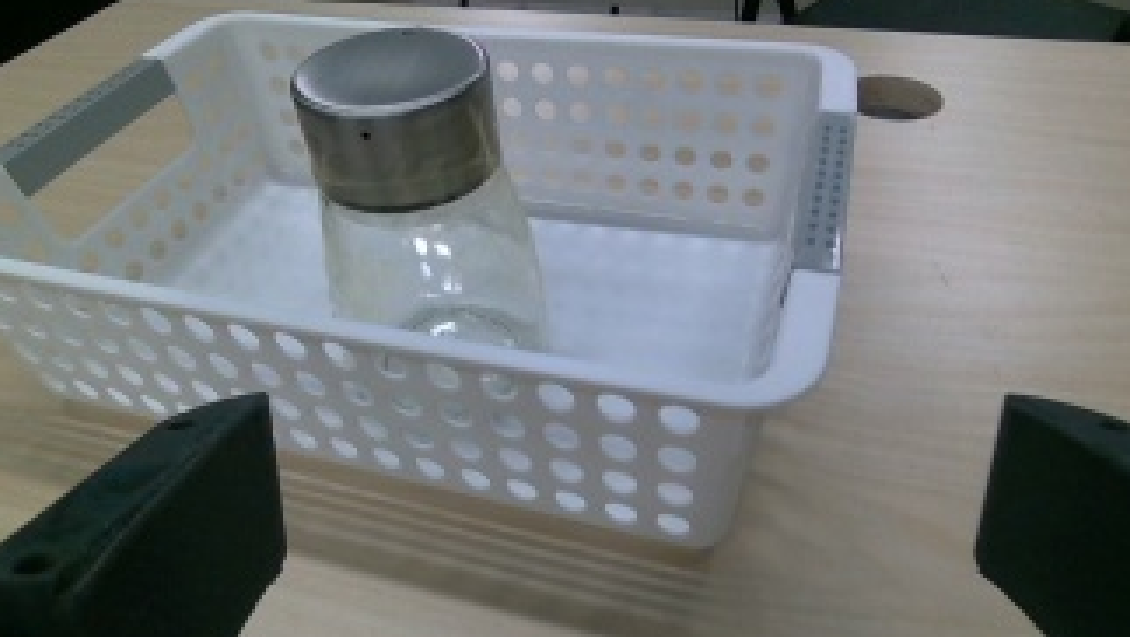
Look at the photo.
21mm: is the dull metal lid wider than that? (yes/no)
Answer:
yes
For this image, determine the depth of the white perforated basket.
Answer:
173mm
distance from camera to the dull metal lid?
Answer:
188mm
